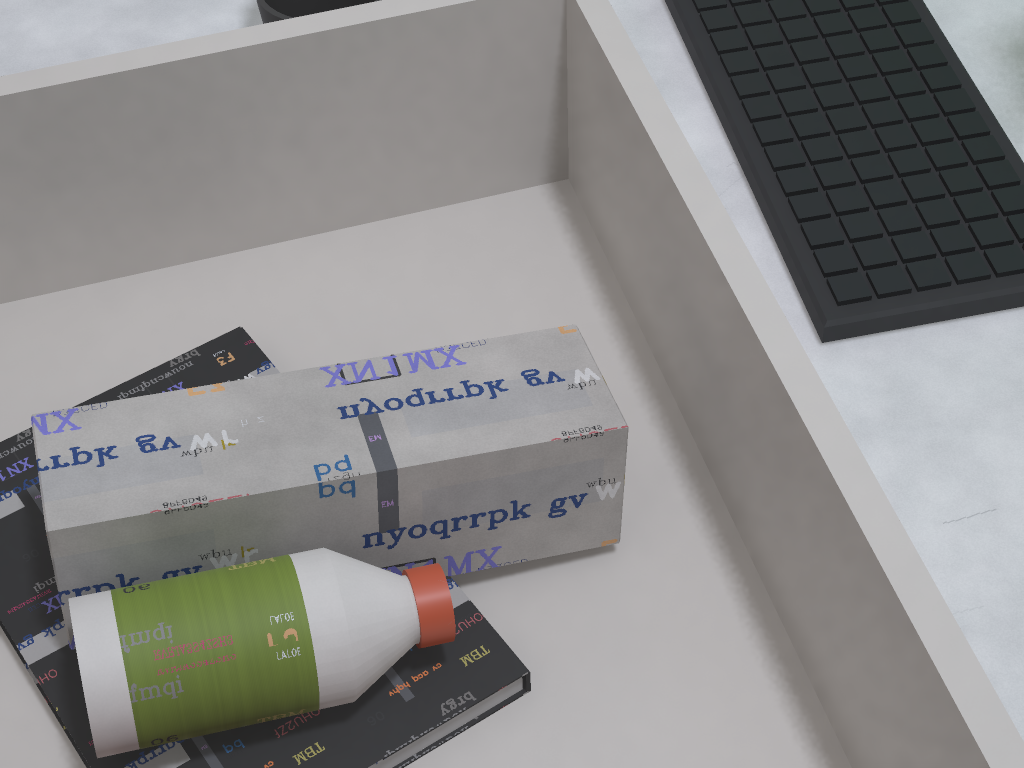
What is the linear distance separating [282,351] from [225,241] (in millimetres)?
73

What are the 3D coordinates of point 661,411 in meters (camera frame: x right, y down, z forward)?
(0.066, 0.012, 0.810)

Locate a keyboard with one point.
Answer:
[865,157]

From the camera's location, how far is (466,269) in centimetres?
87.5

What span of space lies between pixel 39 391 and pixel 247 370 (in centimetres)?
9.7

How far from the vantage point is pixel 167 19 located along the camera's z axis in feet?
3.351

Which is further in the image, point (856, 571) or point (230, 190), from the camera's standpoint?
point (230, 190)

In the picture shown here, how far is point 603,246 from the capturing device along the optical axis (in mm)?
878

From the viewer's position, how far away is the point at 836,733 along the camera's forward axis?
696mm

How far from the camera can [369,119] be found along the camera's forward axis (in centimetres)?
85.4

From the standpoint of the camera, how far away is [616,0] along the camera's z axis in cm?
102.0

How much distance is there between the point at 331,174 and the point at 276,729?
0.954 ft

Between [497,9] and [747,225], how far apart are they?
0.164 metres

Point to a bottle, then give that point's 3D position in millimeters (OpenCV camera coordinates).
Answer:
(247, 643), at (-93, 91, 650)

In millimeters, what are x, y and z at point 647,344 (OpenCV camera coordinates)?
(62, -18, 838)

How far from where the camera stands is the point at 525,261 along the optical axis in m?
0.877

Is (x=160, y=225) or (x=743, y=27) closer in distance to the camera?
(x=160, y=225)

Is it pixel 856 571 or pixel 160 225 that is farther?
pixel 160 225

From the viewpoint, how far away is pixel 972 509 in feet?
2.530
